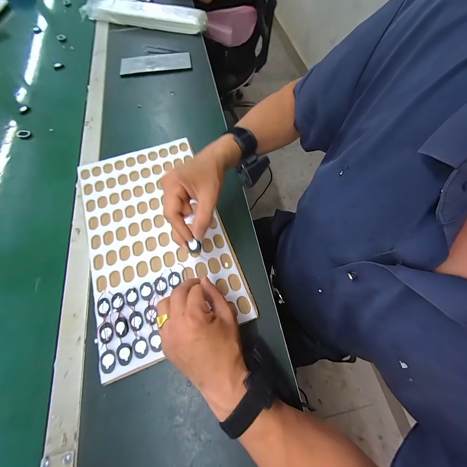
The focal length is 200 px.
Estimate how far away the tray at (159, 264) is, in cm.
36.1
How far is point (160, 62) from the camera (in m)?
0.57
